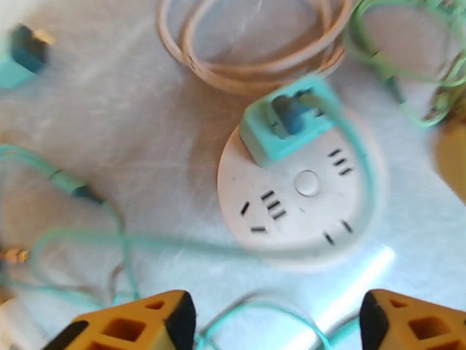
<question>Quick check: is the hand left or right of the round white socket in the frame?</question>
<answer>Left</answer>
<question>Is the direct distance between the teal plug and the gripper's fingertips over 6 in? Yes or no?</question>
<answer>No</answer>
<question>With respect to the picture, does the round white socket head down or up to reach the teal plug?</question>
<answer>Up</answer>
